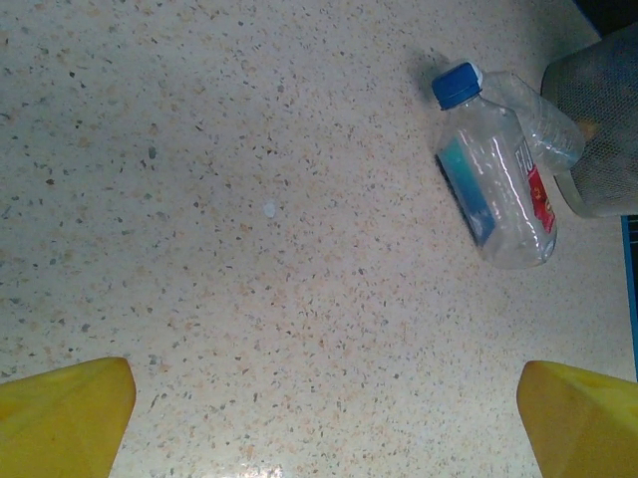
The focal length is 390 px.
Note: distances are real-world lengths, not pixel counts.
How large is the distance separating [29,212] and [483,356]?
1.048 feet

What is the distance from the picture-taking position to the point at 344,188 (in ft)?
0.792

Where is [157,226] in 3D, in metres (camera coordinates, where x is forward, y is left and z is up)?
(0.168, 0.070, 0.005)

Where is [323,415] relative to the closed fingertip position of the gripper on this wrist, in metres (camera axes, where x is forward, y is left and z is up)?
(0.119, -0.001, -0.063)

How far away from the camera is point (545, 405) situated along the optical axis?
0.083 meters

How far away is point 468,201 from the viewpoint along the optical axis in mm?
304

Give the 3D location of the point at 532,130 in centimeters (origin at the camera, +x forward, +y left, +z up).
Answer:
(33.2, -18.4, 9.3)

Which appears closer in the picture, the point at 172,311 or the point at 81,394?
the point at 81,394

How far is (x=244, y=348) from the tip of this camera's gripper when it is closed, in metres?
0.103

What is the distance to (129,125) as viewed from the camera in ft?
0.544

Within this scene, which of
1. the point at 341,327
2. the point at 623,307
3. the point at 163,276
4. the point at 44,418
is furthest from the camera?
the point at 623,307

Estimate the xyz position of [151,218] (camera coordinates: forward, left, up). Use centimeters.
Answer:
(16.7, 7.3, 0.9)

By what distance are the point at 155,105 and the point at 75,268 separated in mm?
79

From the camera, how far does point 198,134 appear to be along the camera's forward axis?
18.5 cm

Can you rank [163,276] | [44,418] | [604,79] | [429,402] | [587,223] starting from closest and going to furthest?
[44,418] → [163,276] → [429,402] → [604,79] → [587,223]

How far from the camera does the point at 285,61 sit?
0.732ft

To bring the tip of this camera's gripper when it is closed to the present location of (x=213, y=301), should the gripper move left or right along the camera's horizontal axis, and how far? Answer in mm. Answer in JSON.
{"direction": "left", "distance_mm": 50}

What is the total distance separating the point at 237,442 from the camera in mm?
180

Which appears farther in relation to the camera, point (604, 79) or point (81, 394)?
point (604, 79)

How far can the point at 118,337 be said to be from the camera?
0.506ft

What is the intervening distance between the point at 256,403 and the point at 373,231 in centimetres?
12.6

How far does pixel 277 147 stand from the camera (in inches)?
8.40

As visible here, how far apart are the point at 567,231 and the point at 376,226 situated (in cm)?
33.8

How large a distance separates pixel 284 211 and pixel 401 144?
11.8 cm

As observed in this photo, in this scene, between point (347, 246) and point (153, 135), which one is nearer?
point (153, 135)

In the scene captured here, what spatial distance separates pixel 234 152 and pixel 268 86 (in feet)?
0.155

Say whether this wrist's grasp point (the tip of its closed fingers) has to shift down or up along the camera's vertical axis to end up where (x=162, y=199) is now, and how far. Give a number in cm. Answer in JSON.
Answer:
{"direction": "up", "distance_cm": 5.1}
